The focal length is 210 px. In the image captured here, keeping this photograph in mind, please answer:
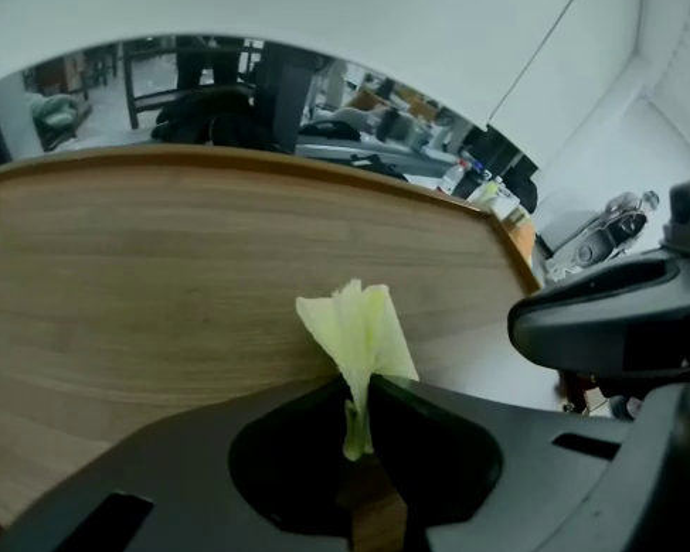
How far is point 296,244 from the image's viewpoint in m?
0.143

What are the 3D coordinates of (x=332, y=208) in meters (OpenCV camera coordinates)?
(-0.011, -0.055, 0.171)

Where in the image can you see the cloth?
[359,333]

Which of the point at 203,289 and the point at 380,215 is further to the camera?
the point at 380,215

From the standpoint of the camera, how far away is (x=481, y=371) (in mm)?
139

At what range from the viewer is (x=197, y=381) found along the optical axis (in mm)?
86

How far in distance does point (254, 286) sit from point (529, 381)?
24.1cm

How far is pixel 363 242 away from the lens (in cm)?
16.4

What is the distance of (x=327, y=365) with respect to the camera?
4.39 inches

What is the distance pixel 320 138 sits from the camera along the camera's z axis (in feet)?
2.500

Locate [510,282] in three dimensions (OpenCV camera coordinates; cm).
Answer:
(19.4, 0.8, 21.2)

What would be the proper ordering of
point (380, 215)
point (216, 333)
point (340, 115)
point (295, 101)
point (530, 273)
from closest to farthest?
point (216, 333), point (380, 215), point (530, 273), point (295, 101), point (340, 115)

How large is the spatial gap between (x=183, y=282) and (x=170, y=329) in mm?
27

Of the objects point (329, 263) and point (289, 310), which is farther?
point (329, 263)

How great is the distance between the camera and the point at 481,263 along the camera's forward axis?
0.680 ft

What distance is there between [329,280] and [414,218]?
0.394ft

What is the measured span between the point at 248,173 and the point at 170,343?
0.453 ft

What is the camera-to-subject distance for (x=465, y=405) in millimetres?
60
